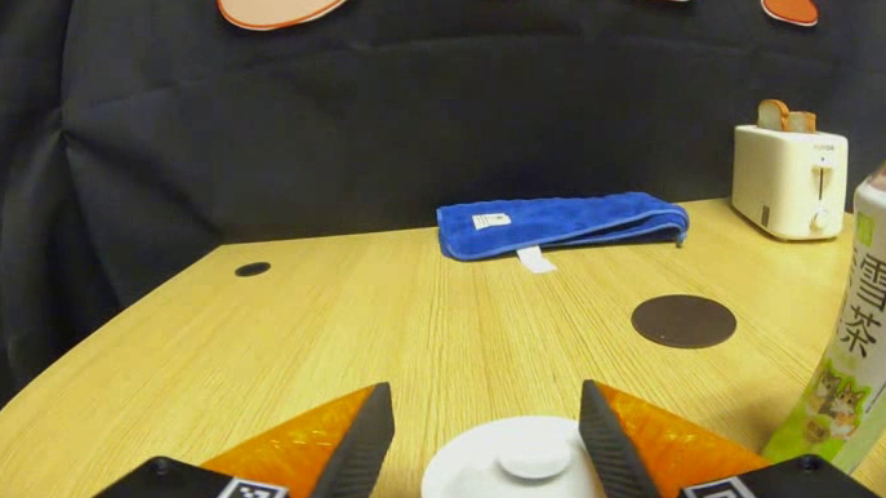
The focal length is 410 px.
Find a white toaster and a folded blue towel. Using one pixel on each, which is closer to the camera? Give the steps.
White toaster: at (788, 179), depth ≈ 39.9 cm
Folded blue towel: at (559, 222), depth ≈ 53.6 cm
Compare the depths: 39.9 < 53.6
Closer: white toaster
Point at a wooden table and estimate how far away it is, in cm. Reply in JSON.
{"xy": [299, 329], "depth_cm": 36.7}
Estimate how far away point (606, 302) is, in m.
0.378
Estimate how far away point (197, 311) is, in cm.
39.7
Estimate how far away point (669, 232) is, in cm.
49.4
